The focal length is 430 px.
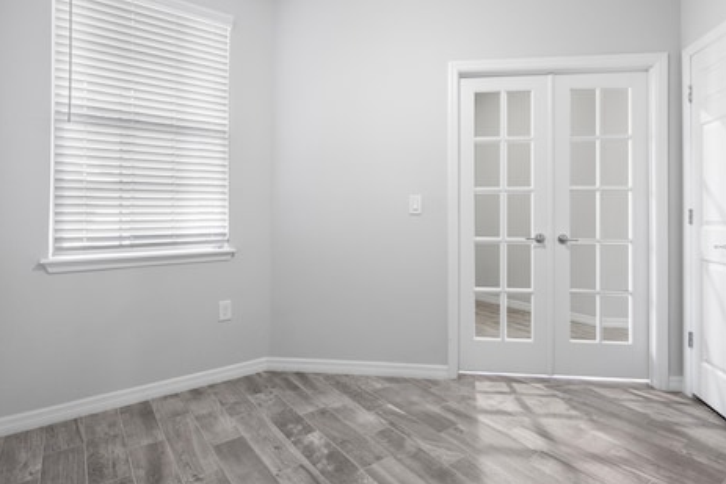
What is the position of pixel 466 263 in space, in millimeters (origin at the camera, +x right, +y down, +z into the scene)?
(713, 140, 2866)

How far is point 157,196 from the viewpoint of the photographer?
2698 millimetres

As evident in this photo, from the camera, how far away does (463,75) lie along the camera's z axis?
2760mm

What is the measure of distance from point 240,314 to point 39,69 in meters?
1.75

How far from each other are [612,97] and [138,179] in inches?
117

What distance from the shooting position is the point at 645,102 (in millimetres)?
2517

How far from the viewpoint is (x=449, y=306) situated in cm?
284

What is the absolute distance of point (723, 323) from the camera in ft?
7.02

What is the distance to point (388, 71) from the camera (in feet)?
9.26

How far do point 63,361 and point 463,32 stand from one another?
3.00 m

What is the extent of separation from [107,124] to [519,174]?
2487 millimetres

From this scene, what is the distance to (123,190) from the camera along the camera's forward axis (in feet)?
8.47

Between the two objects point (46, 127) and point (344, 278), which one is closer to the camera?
point (46, 127)

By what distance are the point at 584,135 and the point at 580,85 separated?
33 cm

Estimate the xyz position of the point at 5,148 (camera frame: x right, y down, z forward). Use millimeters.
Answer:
(-1734, -475, 2263)

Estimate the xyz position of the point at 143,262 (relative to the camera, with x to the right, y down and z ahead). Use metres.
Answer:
(-1.26, 0.10, 2.66)

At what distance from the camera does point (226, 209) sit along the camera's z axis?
9.63ft

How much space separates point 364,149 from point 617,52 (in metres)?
1.74

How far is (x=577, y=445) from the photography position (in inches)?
78.9

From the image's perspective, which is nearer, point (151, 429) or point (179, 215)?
point (151, 429)

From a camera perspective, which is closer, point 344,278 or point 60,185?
point 60,185
